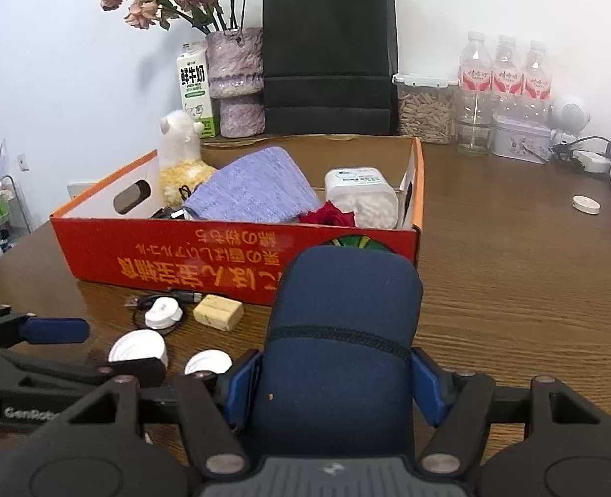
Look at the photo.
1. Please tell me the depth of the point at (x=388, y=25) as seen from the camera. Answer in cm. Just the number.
54.3
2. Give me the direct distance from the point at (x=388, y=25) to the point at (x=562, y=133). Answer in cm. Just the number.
38.9
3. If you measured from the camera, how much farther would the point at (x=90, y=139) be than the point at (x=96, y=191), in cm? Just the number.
73.9
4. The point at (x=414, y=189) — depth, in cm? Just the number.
27.3
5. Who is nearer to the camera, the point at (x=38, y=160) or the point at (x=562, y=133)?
point at (x=562, y=133)
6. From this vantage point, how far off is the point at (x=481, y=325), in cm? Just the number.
23.1
